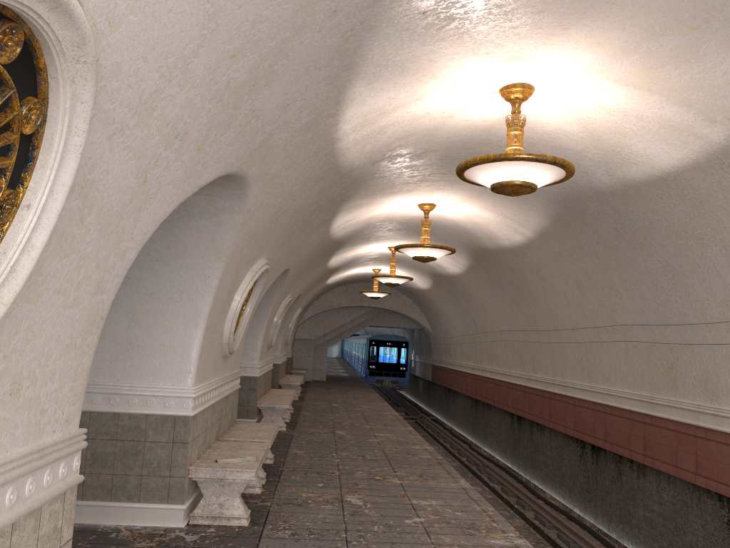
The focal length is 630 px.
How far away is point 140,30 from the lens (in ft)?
7.12

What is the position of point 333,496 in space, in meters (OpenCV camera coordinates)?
(-0.35, 2.47, 7.04)

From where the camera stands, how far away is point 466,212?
10512 millimetres

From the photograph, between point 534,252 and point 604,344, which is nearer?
point 604,344

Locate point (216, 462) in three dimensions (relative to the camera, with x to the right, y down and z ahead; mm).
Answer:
(-1417, 1798, 6029)

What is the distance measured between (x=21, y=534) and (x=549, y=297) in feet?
32.9

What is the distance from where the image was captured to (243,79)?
3223 mm

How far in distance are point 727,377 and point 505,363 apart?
8393mm

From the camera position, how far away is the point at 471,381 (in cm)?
1857

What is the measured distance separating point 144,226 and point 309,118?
5.87 ft

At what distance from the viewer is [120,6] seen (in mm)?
1988

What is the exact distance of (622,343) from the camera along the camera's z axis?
916 centimetres

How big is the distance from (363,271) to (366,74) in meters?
16.0

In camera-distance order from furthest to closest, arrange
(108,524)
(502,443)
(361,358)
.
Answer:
(361,358)
(502,443)
(108,524)

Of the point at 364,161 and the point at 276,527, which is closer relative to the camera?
the point at 276,527

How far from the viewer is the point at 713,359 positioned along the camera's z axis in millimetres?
7064

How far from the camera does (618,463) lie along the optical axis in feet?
31.1

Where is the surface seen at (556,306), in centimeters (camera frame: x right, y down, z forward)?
(339, 58, 1121)

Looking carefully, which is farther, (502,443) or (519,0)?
(502,443)

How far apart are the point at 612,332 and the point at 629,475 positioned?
2.06m

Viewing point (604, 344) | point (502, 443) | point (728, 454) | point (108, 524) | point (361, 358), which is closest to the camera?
point (108, 524)

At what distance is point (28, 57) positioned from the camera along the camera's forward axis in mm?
1870

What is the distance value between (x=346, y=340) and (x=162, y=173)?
5375 centimetres
